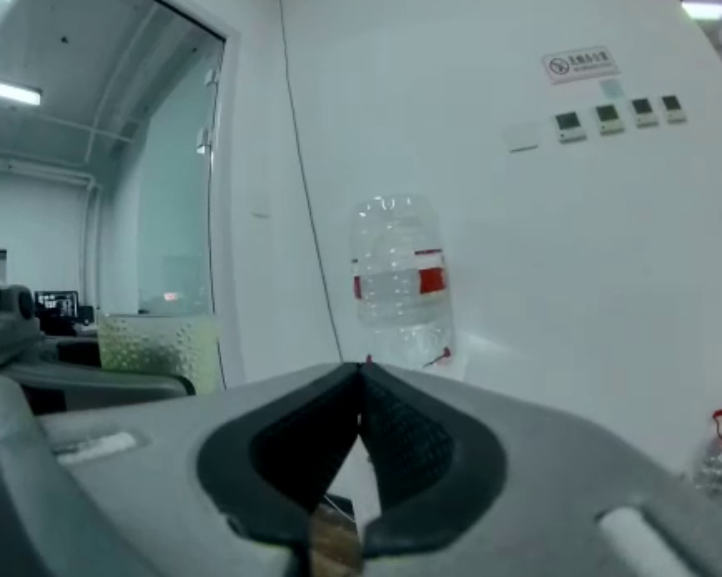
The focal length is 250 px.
Question: Is point column 383, row 295 less than 39 in out from the lens?
Options: No | Yes
Answer: Yes

Question: For this photo, is point column 581, row 346 or point column 400, row 138 closer to the camera?
Options: point column 400, row 138 | point column 581, row 346
Answer: point column 581, row 346

Question: What's the z-distance of point column 202, row 243 from the camera?
Options: 33.5 in | 9.6 in | 17.9 in | 62.7 in
Answer: 33.5 in

